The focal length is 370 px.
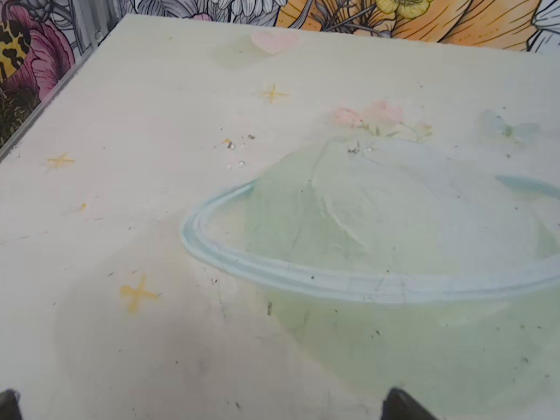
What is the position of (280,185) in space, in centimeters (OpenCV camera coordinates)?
(-0.2, -1.7, 28.2)

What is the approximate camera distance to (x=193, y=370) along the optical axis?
0.19 m

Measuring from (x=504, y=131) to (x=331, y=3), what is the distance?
210mm

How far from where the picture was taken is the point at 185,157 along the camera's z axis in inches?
11.41

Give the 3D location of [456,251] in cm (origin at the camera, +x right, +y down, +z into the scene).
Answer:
(10.9, 2.5, 26.3)

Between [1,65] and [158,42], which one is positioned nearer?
[1,65]

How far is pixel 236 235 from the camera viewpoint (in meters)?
0.25

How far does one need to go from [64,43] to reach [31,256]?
0.965ft

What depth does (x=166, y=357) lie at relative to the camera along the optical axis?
0.19 metres

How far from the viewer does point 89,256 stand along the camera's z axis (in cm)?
22.3

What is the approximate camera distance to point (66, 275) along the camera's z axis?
212 millimetres

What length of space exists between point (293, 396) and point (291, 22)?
380 millimetres

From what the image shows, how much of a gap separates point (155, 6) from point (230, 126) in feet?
0.77

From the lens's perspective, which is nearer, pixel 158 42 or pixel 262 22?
pixel 158 42

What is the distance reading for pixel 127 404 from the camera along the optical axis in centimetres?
17.5

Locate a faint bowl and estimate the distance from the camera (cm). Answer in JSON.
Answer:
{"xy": [395, 258], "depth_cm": 25.4}

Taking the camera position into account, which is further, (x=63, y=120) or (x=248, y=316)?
(x=63, y=120)

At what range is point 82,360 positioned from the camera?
0.603 ft
